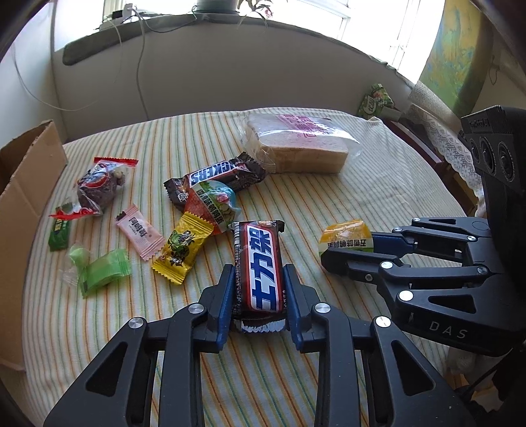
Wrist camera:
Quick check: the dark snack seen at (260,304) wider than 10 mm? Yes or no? Yes
